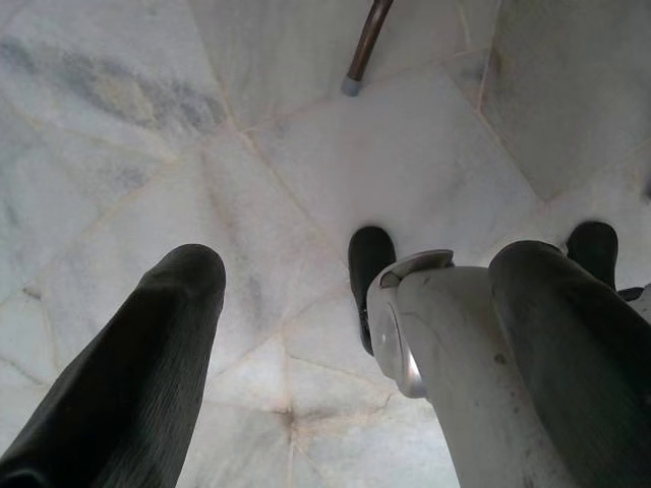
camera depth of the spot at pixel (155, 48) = 23.7 in
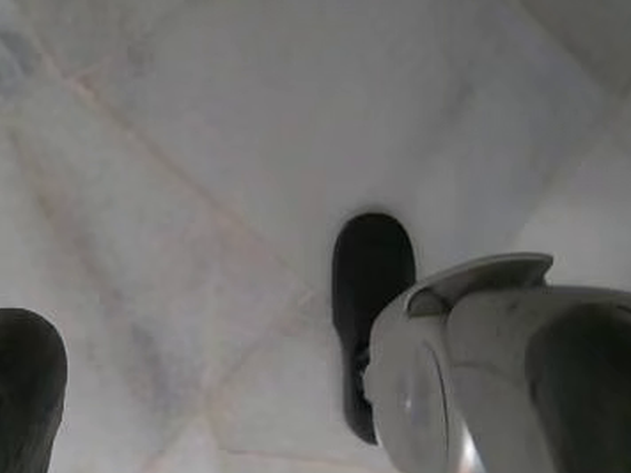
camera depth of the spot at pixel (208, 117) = 23.8 in
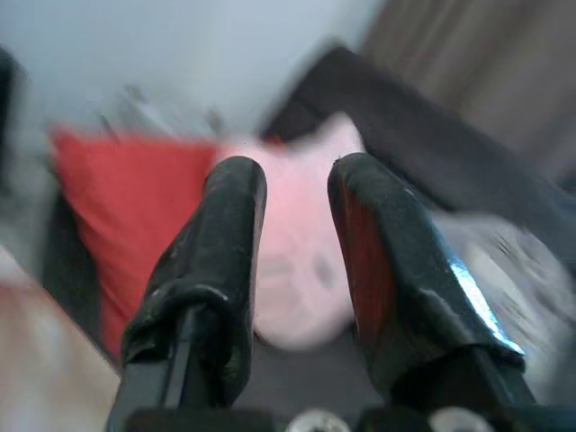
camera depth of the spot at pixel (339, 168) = 3.6 in
